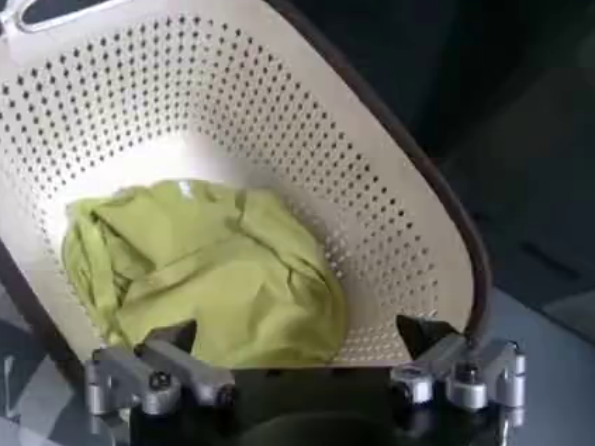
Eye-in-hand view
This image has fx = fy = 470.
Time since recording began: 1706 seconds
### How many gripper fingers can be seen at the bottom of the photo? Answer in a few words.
Two gripper fingers

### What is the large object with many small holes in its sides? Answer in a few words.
A plastic laundry basket

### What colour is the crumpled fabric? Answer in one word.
Green

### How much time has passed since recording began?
1706 seconds have passed since recording began.

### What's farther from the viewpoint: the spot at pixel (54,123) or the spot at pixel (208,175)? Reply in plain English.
From the camera's viewpoint, the farther of the spot at pixel (54,123) and the spot at pixel (208,175) is the spot at pixel (208,175).

